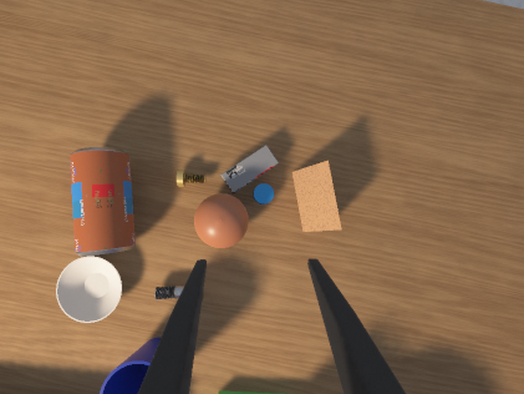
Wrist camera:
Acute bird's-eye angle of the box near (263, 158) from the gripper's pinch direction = 34 degrees
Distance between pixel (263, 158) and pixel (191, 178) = 4 inches
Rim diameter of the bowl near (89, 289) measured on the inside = 3 inches
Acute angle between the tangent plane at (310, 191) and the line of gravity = 30 degrees
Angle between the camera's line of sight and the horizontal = 84 degrees
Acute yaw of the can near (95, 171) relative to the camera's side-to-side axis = 84 degrees
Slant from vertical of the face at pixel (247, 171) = 89 degrees
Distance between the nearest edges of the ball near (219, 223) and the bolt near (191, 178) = 1 inch
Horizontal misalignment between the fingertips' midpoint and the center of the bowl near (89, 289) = 8 inches
